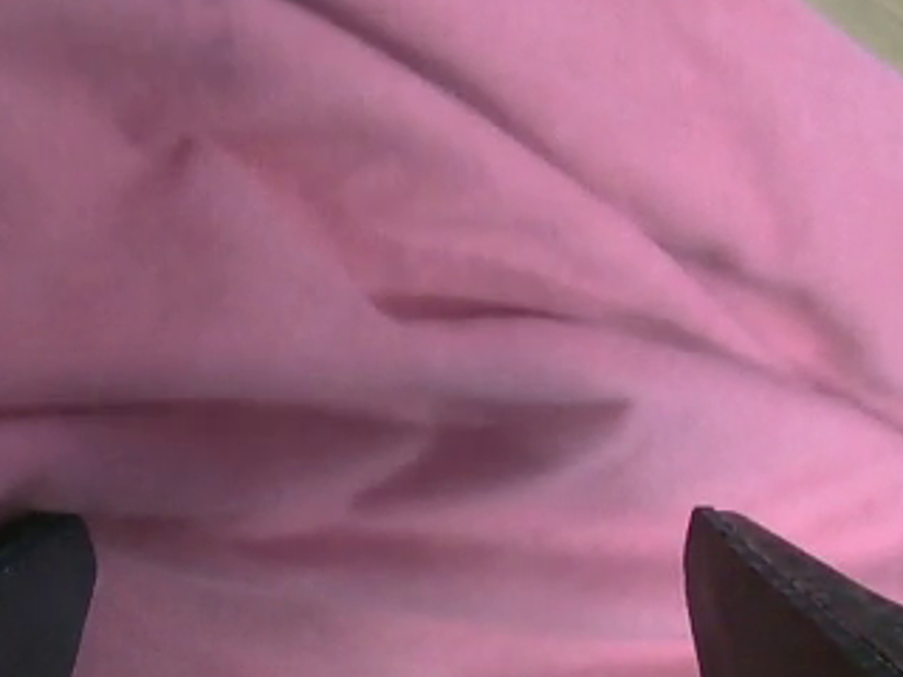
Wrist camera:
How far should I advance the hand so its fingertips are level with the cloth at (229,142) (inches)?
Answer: 1.3 inches in the pointing direction.
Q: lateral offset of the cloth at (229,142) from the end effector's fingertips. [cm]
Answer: That's 1.9 centimetres left.
